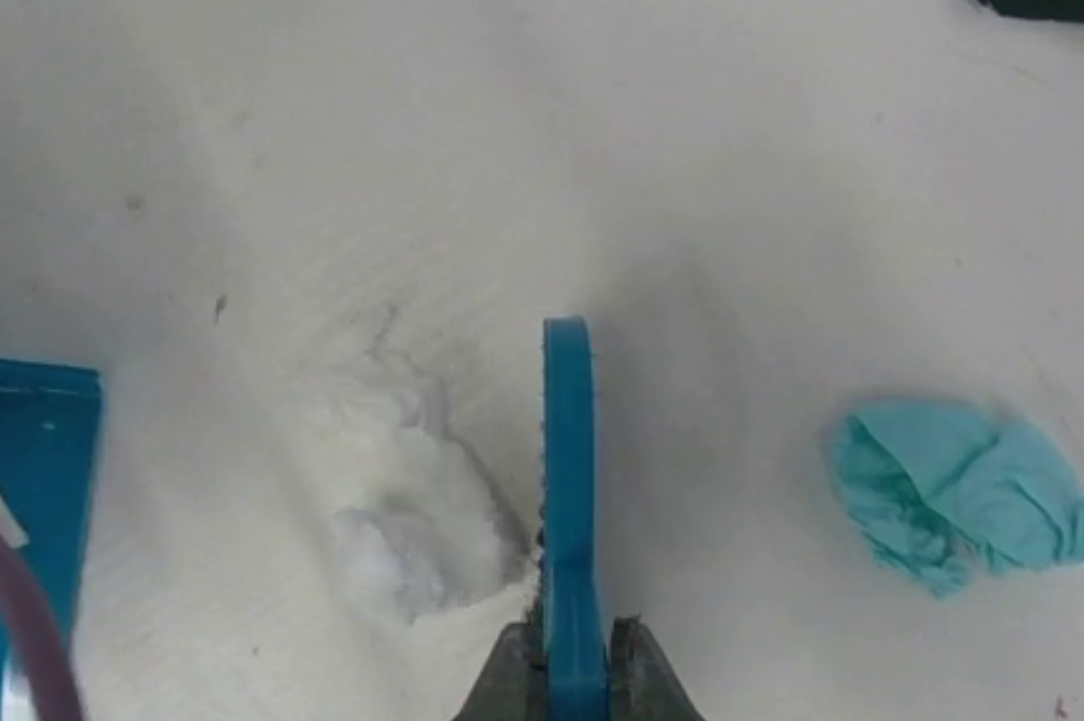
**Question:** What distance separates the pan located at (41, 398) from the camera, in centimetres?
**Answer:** 27.8 centimetres, roughly.

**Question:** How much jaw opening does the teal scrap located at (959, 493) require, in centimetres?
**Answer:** Close to 5.2 centimetres.

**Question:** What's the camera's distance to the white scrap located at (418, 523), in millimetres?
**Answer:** I'd estimate 272 millimetres.

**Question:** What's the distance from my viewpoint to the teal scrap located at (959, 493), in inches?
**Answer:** Maybe 9.7 inches.

